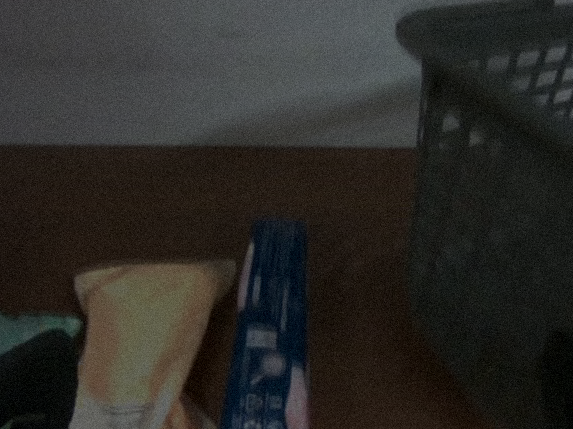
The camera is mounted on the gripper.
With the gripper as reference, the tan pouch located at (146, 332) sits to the left.
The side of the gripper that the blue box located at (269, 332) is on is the left.
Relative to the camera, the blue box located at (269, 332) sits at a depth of 13 in.
